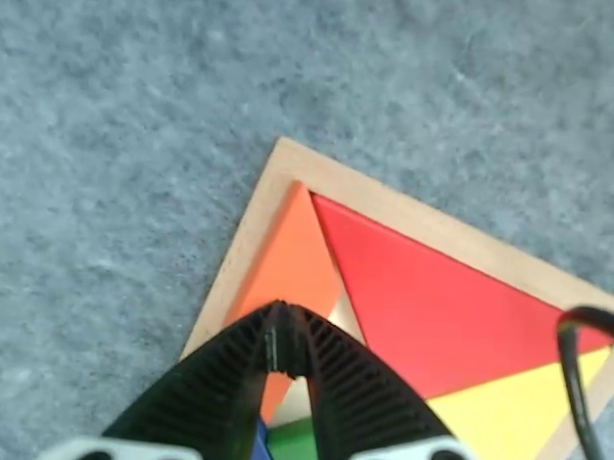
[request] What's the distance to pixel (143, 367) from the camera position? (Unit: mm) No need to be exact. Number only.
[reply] 142
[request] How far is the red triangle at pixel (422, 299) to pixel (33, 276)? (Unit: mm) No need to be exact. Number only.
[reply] 115
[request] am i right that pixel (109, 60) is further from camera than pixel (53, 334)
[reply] no
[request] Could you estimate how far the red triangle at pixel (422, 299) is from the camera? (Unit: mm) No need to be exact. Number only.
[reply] 123
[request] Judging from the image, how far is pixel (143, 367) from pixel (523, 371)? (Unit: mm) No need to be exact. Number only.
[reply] 116
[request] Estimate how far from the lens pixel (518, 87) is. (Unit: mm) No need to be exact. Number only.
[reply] 116
